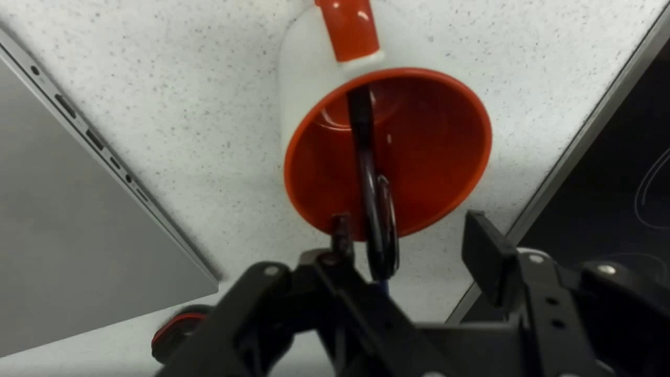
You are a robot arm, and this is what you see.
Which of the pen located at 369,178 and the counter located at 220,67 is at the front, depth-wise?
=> The closer one is the pen.
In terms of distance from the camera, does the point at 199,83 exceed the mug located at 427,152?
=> Yep
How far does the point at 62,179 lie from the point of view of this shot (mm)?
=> Around 227 mm.
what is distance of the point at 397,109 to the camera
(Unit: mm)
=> Depth: 209 mm.
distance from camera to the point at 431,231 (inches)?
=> Close to 13 in.
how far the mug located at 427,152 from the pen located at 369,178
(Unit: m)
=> About 0.04 m, straight-line.
